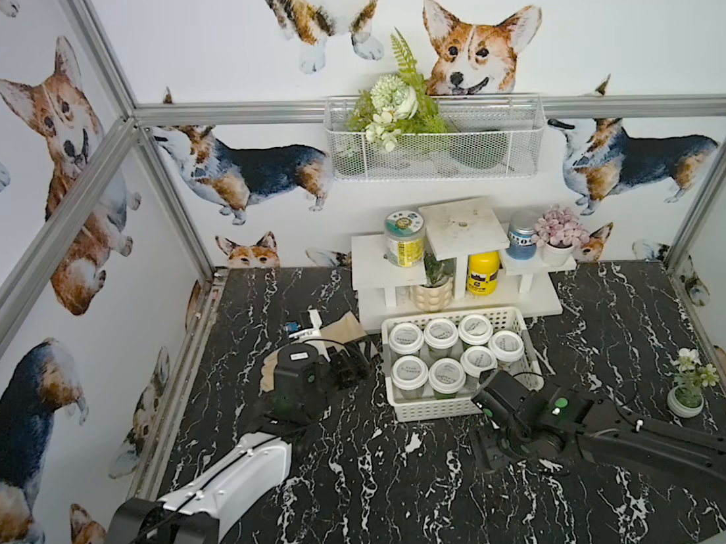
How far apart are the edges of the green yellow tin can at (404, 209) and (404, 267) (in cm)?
11.6
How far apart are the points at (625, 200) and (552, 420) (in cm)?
73.5
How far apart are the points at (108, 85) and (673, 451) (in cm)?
105.2
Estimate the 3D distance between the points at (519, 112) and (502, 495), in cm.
70.9
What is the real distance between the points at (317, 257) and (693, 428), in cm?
92.5
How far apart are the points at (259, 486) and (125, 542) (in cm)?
15.4
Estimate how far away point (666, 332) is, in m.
1.113
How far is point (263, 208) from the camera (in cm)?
113.6
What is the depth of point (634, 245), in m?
1.252
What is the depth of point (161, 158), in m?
1.019
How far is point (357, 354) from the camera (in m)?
0.786
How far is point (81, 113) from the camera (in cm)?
81.9
